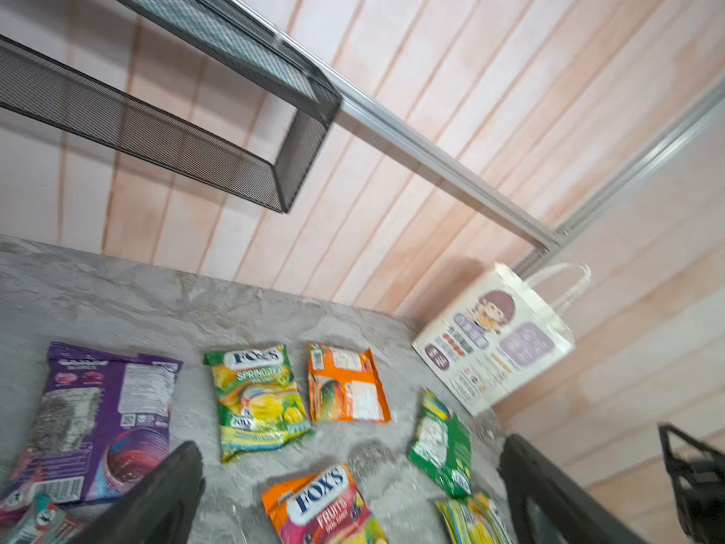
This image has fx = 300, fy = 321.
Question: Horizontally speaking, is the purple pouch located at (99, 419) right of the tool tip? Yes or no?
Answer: No.

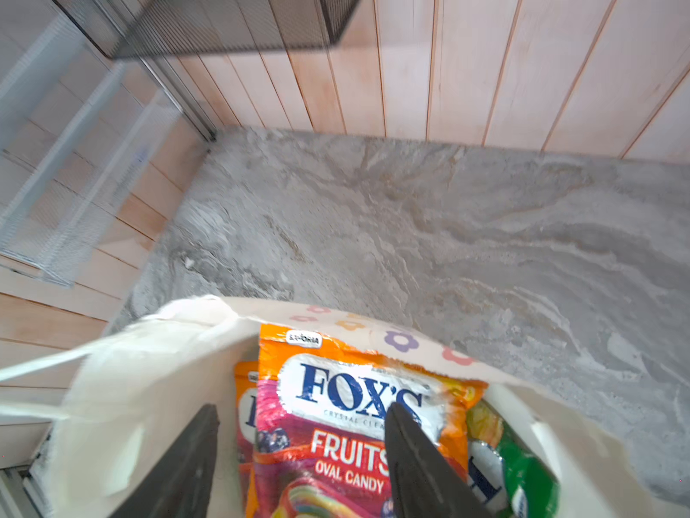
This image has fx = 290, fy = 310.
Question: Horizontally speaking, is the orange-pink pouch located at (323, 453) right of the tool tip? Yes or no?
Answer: Yes.

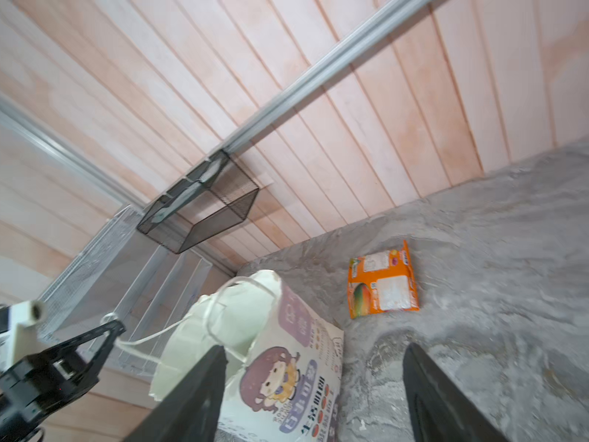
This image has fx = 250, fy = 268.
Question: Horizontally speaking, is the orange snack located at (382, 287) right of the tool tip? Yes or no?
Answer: Yes.

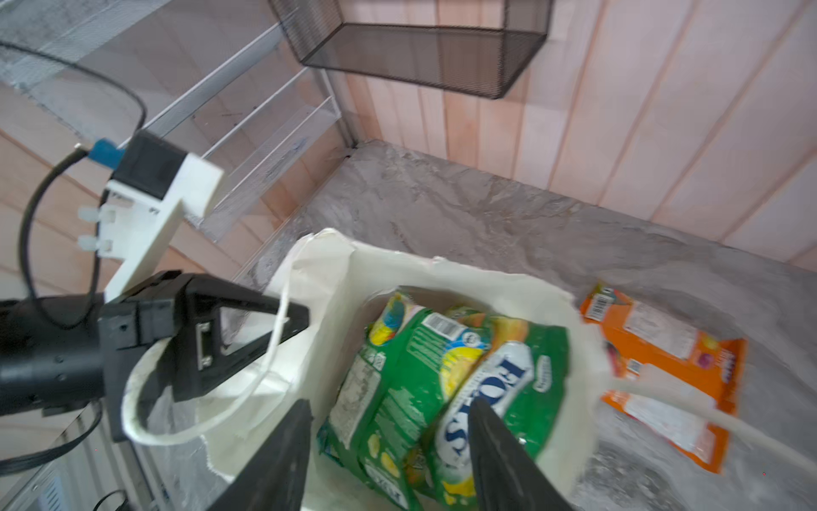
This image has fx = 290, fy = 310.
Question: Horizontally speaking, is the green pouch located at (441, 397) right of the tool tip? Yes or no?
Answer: Yes.

